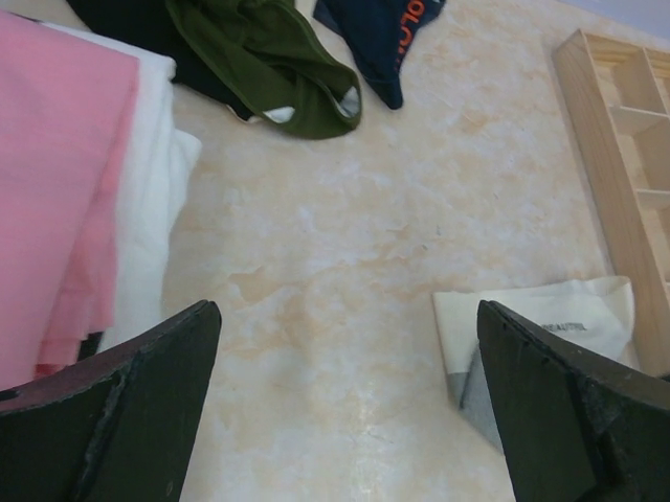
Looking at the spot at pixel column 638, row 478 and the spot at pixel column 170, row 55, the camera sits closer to the spot at pixel column 638, row 478.
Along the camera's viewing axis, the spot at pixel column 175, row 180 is 276 mm out.
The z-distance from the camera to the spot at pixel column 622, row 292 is 470 mm.
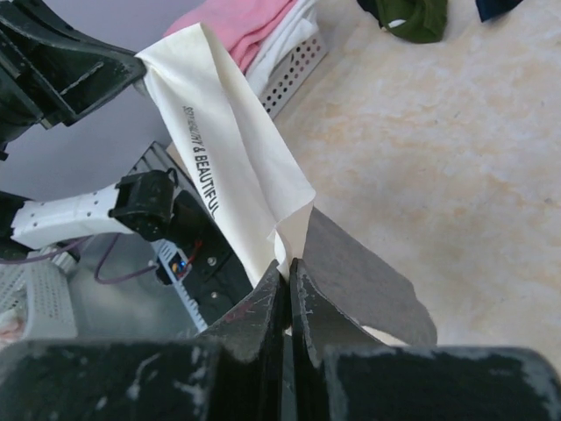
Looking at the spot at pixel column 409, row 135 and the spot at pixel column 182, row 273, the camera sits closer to the spot at pixel column 409, row 135.
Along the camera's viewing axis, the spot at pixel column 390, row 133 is 508 mm out.
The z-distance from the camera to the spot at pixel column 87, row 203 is 565 mm.
